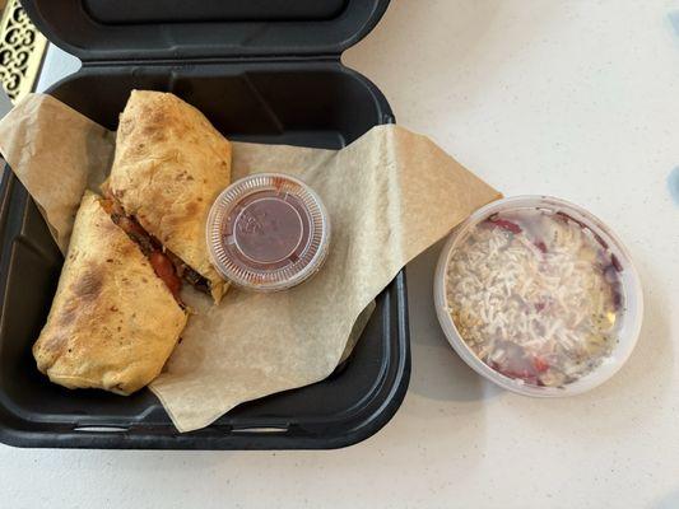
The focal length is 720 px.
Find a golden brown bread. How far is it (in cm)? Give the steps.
Location: (171, 174)
Edge pixels: (148, 90), (217, 299)
Apparent size = sqrt((217 - 148)**2 + (299 - 90)**2) = 220 px
Real size ~ 12.3 cm
Depth = focal length * real size / apparent size = 720 * 12.3 / 220 = 40.3 cm
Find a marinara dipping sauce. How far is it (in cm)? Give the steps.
Location: (268, 232)
Edge pixels: (207, 238), (329, 225)
Apparent size = sqrt((329 - 207)**2 + (238 - 225)**2) = 123 px
Real size ~ 6.9 cm
Depth = focal length * real size / apparent size = 720 * 6.9 / 123 = 40.4 cm
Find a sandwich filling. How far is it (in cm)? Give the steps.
Location: (157, 252)
Edge pixels: (102, 200), (209, 294)
Apparent size = sqrt((209 - 102)**2 + (294 - 200)**2) = 142 px
Real size ~ 8.1 cm
Depth = focal length * real size / apparent size = 720 * 8.1 / 142 = 41.1 cm
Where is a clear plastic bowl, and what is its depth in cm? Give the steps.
Location: (626, 285)
Edge pixels: (445, 247), (636, 341)
Apparent size = sqrt((636 - 445)**2 + (341 - 247)**2) = 213 px
Real size ~ 11.0 cm
Depth = focal length * real size / apparent size = 720 * 11.0 / 213 = 37.2 cm
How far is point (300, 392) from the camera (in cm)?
36.8
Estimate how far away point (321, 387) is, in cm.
37.0
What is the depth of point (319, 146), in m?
0.447
